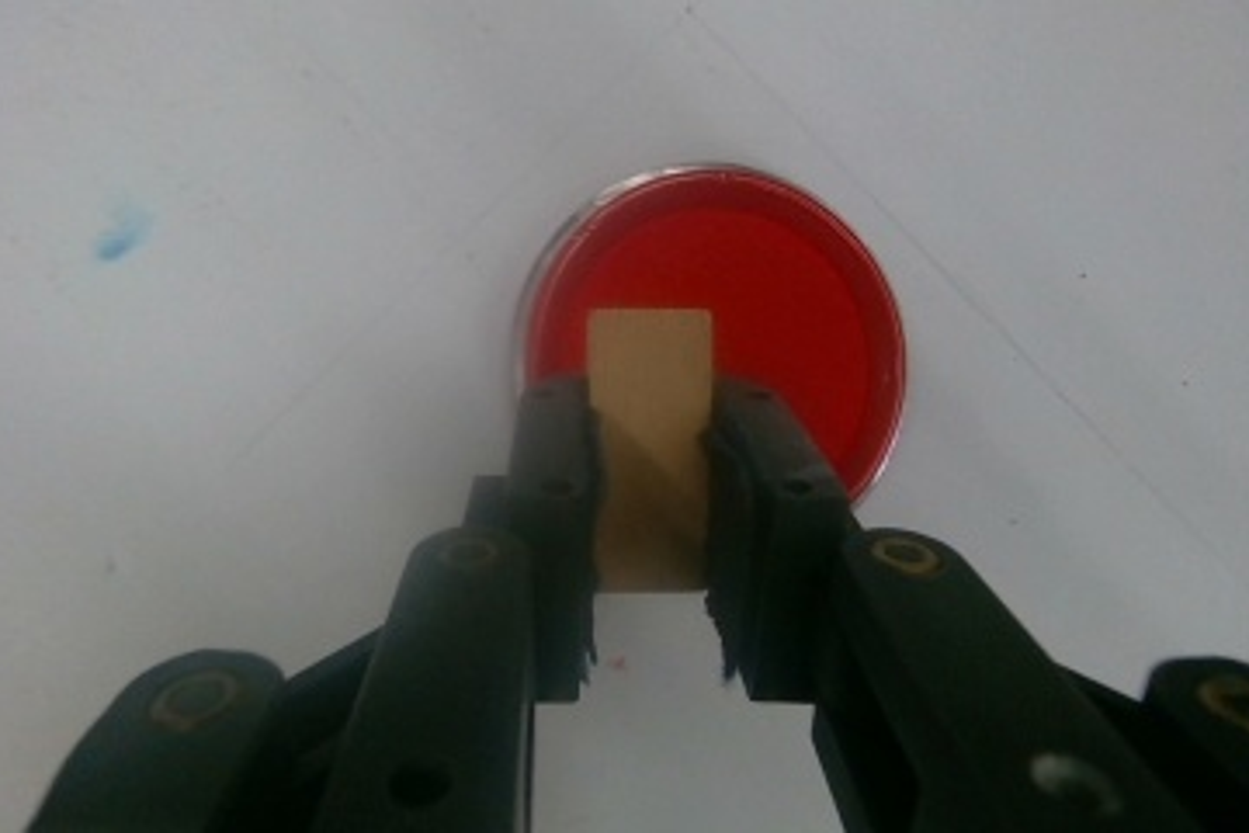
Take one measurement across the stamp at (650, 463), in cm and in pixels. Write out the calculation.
Physical size ≈ 3.5 cm
Edge pixels: (650, 310), (650, 591)
Size in pixels = 591 - 310 = 281 px
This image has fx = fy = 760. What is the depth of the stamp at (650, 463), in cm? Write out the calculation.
Distance from the camera = focal length · physical size / size in pixels = 760 · 3.5 / 281 = 9.5 cm
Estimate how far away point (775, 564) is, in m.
0.08
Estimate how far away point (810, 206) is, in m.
0.15
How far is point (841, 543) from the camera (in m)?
0.07
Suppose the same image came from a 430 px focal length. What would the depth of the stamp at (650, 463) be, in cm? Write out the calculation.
Distance from the camera = focal length · physical size / size in pixels = 430 · 3.5 / 281 = 5.4 cm
